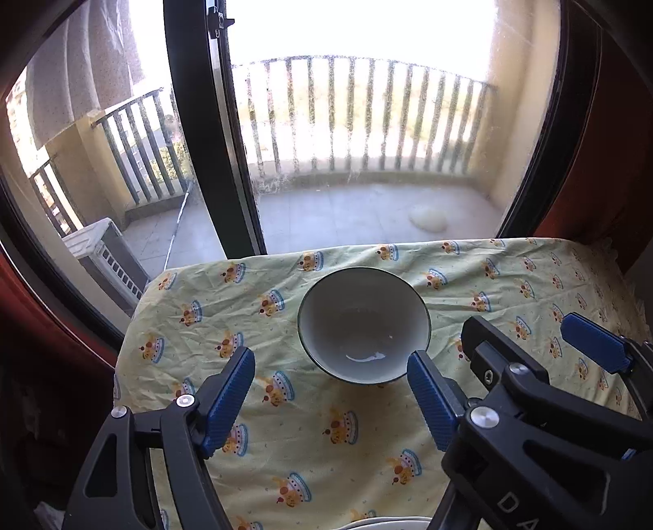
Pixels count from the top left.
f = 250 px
camera to the surface at [436, 414] distance pls
Answer in metres.
=> 0.074
camera to the surface at [432, 298] distance pls
Answer in metres.
=> 0.324
camera to the surface at [274, 377] distance pls
Answer in metres.
=> 0.258
camera to the surface at [280, 415] distance pls
Answer in metres.
=> 0.234
camera to the surface at [216, 353] distance pls
Answer in metres.
=> 0.274
camera to the surface at [219, 153] distance pls
Answer in metres.
=> 0.339
Could you tell me how far apart the surface at [432, 298] and the surface at [274, 377] really are, in metres?
=> 0.227
How long would a straight line from the surface at [216, 353] to the surface at [219, 153] be, in metres?
=> 0.307
